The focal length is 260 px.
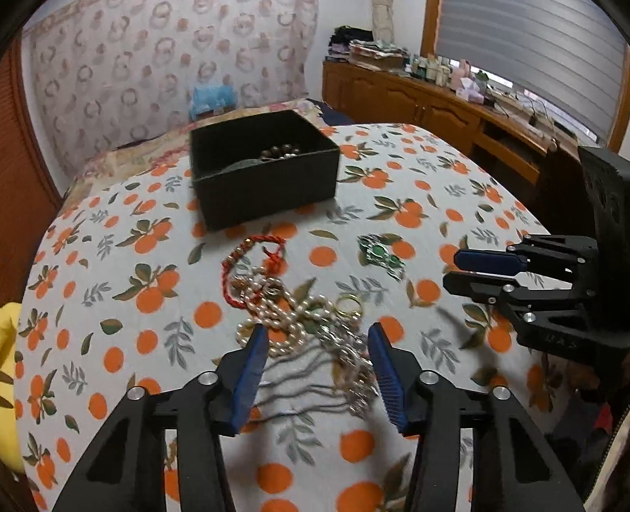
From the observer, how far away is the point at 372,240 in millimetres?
217

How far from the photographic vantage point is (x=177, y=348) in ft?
0.481

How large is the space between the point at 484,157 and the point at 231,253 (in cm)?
149.9

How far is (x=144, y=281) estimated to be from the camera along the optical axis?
0.179m

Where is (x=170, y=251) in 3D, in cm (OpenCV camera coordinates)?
(-12.9, -0.5, 20.1)

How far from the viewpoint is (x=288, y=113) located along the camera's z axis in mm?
278

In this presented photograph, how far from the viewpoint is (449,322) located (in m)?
0.167

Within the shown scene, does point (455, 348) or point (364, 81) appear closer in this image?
point (455, 348)

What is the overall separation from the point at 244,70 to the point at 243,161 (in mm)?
1966

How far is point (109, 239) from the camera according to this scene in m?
0.209

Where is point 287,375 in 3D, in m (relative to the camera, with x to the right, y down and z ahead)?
(-0.017, 0.072, 0.142)

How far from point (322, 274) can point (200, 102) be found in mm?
2033

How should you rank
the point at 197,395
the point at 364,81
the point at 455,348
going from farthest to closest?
the point at 364,81 → the point at 455,348 → the point at 197,395

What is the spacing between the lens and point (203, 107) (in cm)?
154.4

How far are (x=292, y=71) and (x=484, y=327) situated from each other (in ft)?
7.395

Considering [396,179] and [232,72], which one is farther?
[232,72]

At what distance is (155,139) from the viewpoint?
3.504 ft

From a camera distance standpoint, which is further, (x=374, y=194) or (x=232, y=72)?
(x=232, y=72)

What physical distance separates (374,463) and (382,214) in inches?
8.26

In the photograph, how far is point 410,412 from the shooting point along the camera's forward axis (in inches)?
2.43

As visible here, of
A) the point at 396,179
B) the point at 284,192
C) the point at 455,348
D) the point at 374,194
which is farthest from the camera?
the point at 396,179

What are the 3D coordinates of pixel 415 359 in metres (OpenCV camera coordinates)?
(0.038, 0.039, 0.086)

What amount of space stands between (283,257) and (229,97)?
196.2 centimetres
